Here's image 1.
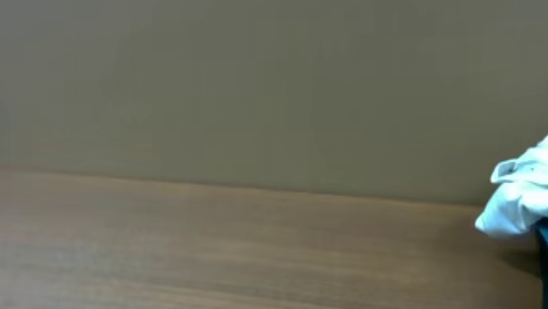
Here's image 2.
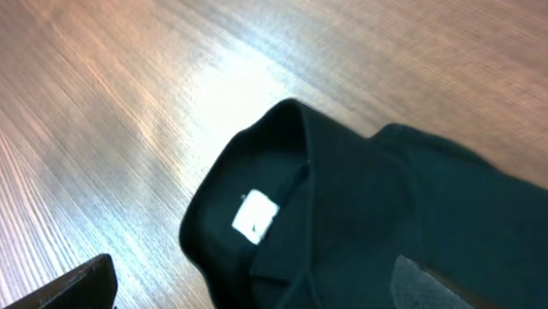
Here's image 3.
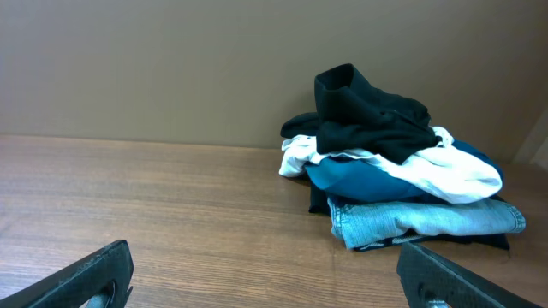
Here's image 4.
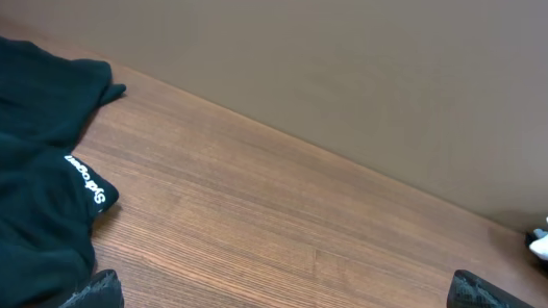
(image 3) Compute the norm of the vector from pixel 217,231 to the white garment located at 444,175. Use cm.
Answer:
30.0
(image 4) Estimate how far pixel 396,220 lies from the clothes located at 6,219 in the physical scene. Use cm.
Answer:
47.0
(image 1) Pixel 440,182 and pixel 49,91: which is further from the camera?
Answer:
pixel 49,91
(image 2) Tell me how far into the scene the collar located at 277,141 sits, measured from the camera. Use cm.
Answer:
25.3
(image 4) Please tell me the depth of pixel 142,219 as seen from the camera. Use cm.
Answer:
32.4
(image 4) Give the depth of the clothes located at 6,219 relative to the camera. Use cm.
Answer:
24.8
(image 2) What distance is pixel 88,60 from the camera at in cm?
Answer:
33.8
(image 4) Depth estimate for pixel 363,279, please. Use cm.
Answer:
37.2
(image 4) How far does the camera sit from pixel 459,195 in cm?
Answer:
65.7
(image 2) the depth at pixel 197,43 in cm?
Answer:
30.8
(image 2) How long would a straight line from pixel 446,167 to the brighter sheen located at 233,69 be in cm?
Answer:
19.2
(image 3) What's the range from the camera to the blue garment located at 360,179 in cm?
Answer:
34.6
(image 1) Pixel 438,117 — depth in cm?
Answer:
57.3
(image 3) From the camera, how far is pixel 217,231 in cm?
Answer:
38.2
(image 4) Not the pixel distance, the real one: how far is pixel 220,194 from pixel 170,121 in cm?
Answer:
16.3
